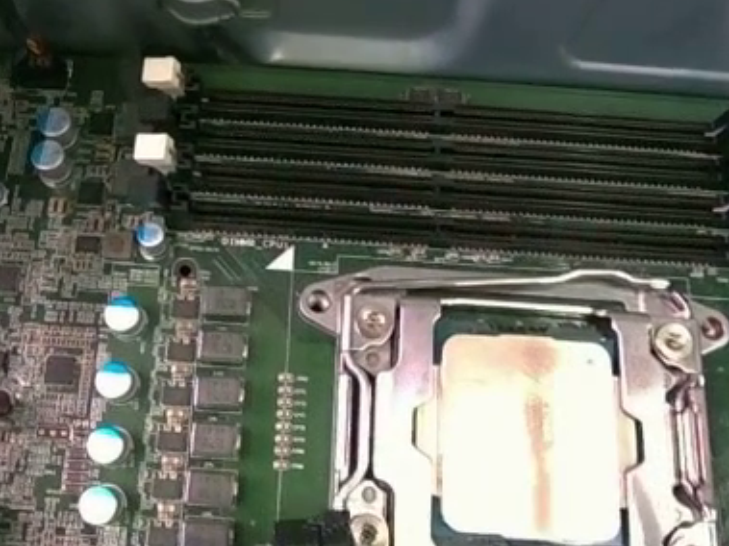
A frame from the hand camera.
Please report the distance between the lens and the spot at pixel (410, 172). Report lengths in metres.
0.193 meters.
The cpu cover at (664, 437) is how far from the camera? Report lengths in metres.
0.177 meters.
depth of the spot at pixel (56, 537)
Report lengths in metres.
0.159 meters.
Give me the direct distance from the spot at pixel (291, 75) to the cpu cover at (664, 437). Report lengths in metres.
0.123 meters.
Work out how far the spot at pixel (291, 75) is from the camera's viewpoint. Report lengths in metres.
0.196 meters.
